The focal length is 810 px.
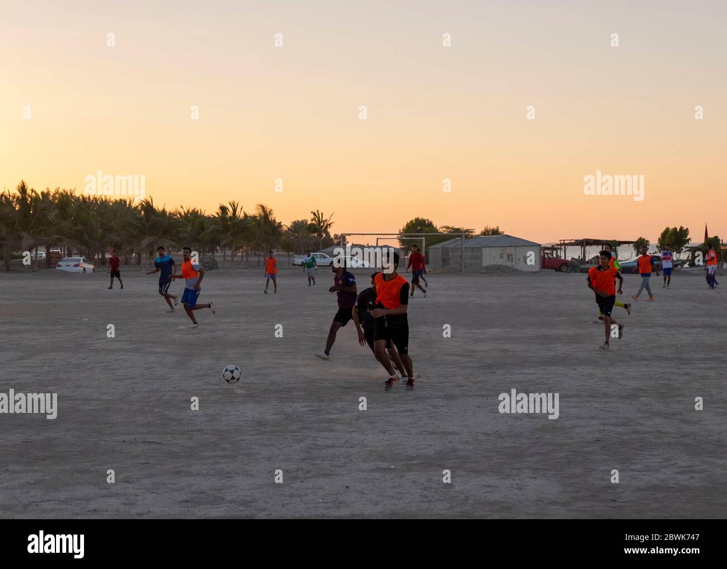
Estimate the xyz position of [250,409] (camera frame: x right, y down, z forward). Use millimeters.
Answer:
(-1205, 1340, 8632)

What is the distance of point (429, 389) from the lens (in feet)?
32.8

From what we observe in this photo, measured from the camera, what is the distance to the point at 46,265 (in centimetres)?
7494

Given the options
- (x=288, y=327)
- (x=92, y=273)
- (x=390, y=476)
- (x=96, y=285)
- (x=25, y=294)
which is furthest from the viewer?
(x=92, y=273)

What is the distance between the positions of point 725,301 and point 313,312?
46.4ft

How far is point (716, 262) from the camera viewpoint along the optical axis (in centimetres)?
3581

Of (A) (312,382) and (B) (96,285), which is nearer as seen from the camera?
(A) (312,382)

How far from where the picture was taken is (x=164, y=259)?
923 inches

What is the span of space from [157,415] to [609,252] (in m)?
9.60

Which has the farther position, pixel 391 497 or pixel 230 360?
pixel 230 360

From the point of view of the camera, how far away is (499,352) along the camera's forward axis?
1361 centimetres

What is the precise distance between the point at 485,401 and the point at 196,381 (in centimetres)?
382

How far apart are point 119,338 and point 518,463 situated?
1116 cm

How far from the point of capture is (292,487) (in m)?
5.63

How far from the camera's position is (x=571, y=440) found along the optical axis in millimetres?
7167

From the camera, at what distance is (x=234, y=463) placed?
20.8 ft

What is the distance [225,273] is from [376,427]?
50612mm

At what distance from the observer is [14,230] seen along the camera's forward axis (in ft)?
205

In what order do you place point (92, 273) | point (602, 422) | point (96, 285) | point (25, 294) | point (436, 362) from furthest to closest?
1. point (92, 273)
2. point (96, 285)
3. point (25, 294)
4. point (436, 362)
5. point (602, 422)

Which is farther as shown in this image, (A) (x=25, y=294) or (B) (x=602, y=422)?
(A) (x=25, y=294)

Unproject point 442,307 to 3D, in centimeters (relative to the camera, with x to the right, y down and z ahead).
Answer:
(242, 70, 2472)

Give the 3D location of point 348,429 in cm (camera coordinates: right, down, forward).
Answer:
(-14, 137, 759)

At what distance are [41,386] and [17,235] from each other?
57.9m
